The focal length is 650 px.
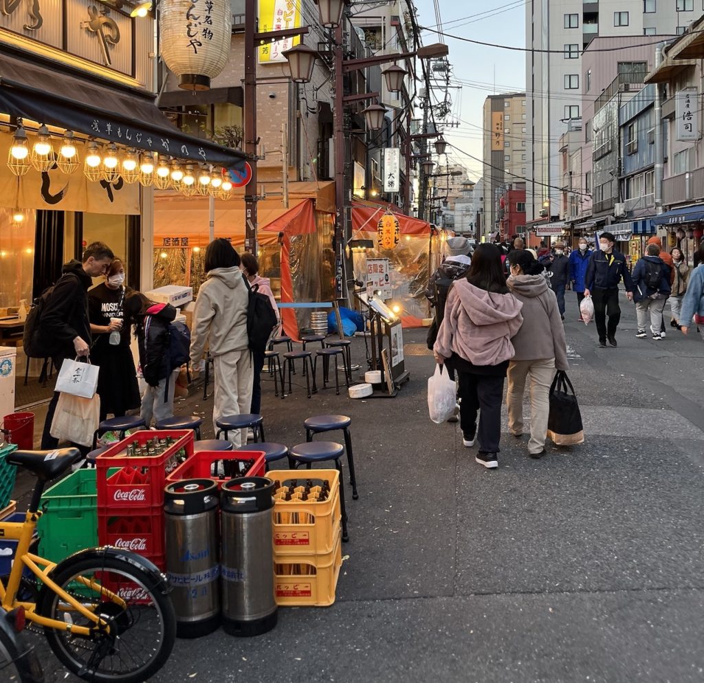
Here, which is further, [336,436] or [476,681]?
[336,436]

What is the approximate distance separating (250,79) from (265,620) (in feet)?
29.5

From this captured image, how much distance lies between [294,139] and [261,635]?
684 inches

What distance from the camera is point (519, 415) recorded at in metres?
6.80

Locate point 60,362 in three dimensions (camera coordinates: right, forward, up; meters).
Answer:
(-2.72, 6.07, -0.19)

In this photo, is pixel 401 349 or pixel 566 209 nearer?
pixel 401 349

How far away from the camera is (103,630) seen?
2869mm

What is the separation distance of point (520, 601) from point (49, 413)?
4.49 metres

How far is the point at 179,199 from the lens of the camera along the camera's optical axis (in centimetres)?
1703

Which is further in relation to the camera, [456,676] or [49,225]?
[49,225]

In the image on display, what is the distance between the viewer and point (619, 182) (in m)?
43.0

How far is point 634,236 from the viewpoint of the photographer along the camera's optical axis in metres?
36.9

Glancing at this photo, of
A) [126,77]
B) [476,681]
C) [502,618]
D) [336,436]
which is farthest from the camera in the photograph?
[126,77]

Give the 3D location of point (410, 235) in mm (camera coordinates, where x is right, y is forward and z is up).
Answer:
(1630, 18078, 2936)

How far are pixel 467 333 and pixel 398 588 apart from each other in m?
2.56

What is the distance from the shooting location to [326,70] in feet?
72.0

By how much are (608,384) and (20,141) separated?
8173mm

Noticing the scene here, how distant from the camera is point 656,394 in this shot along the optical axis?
892cm

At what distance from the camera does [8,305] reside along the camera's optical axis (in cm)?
1113

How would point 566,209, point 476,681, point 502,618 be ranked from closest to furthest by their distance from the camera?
point 476,681 < point 502,618 < point 566,209

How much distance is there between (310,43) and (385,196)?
18149mm

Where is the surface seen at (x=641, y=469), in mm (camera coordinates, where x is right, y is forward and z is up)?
(2614, 5879, -1153)

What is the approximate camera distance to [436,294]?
340 inches
